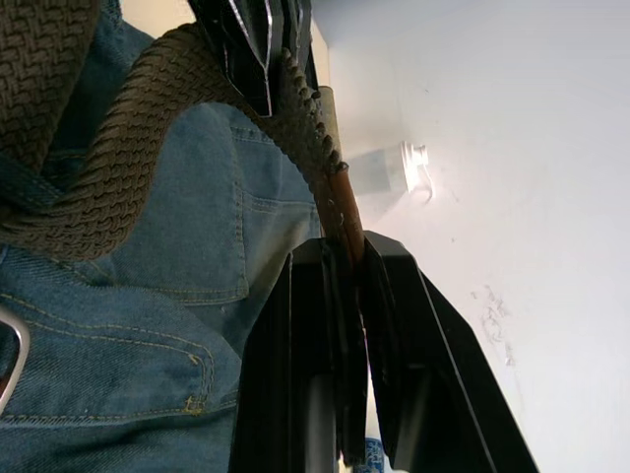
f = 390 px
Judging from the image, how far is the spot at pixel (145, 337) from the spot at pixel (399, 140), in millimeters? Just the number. 519
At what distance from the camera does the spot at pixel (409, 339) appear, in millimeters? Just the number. 62
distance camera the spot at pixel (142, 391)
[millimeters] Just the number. 185
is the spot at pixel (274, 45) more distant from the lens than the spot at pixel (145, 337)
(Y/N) N.
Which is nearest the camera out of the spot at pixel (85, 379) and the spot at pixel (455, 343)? spot at pixel (455, 343)
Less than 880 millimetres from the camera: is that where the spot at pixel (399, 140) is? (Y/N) Y.
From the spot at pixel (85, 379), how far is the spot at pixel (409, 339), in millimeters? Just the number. 154
